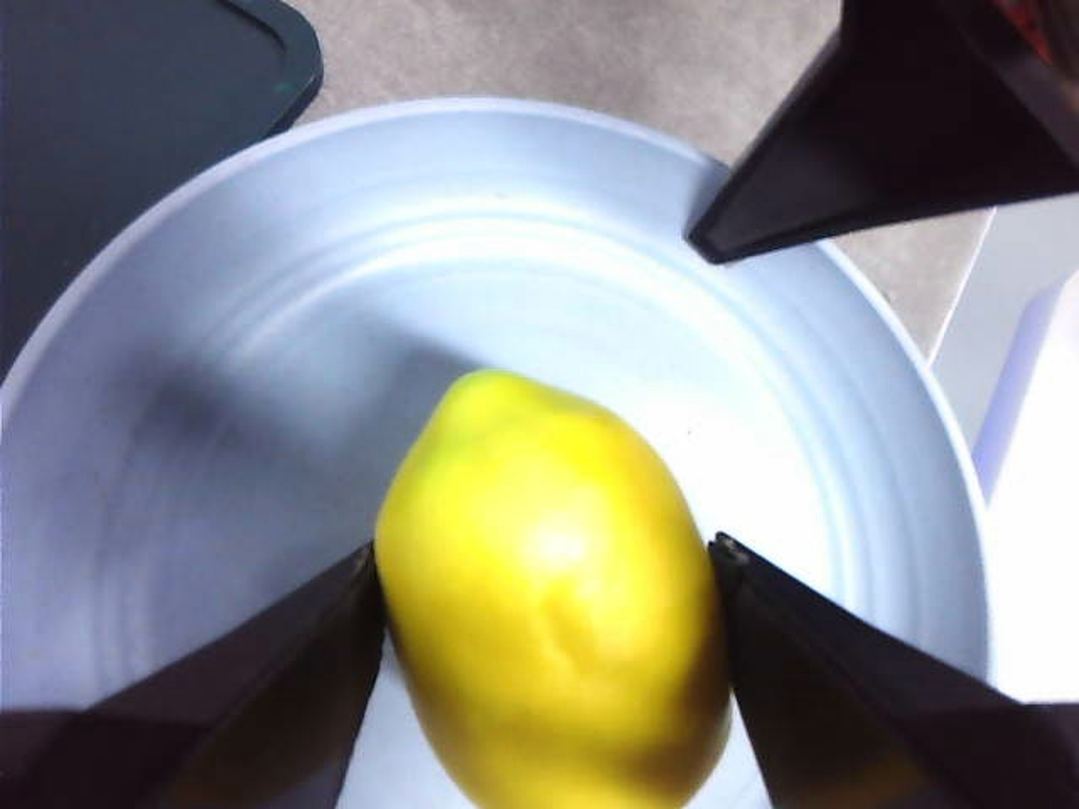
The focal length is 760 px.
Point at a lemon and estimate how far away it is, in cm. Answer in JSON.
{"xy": [548, 590], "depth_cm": 10.2}
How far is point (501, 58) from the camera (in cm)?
30.0
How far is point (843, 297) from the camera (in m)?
0.202
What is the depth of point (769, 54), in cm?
32.0
